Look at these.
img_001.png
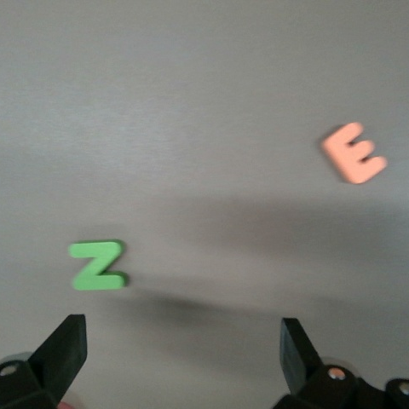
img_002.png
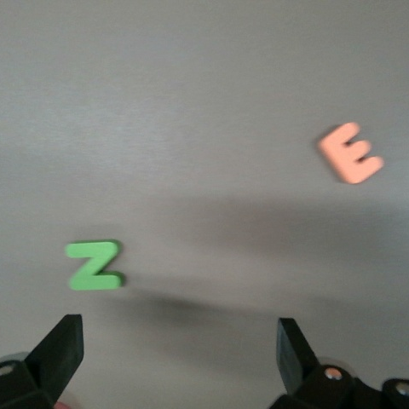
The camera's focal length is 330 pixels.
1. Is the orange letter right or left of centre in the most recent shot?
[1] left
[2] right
2
